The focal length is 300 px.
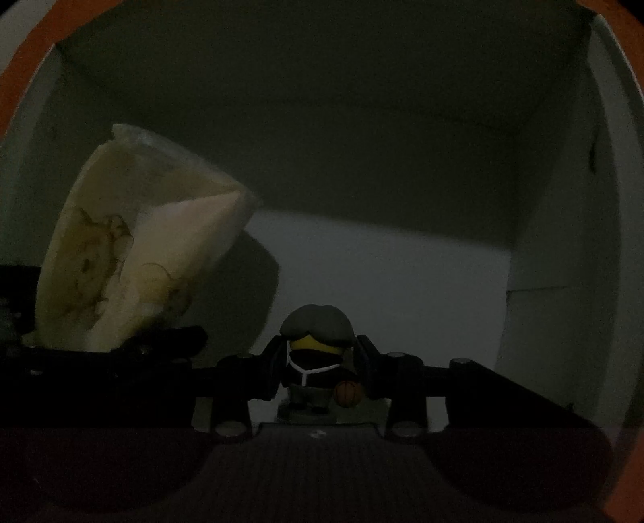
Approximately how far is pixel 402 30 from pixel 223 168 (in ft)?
0.528

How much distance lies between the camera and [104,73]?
15.7 centimetres

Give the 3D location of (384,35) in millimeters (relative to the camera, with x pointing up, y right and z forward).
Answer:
(137, 34, 129)

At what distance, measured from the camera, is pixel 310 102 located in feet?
0.670

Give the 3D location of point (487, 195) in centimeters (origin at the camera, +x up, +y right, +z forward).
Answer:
(5.5, 11.5, 18.3)

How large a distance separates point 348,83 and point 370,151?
5.4 cm

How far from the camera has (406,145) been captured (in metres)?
0.193

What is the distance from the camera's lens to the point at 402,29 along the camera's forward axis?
121 mm

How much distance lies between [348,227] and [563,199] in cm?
13.5

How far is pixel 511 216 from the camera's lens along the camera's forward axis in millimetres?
179

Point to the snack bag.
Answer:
(133,250)

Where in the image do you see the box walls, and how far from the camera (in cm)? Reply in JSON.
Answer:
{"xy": [564, 241], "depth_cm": 11.1}

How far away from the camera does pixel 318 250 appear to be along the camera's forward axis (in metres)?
0.199

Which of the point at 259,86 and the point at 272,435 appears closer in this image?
the point at 272,435

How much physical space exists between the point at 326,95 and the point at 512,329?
0.210m

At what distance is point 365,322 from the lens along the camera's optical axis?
19.3cm

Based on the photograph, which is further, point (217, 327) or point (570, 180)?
point (217, 327)

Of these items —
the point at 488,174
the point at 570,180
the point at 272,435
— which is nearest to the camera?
the point at 272,435

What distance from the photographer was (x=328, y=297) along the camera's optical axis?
19.7 cm
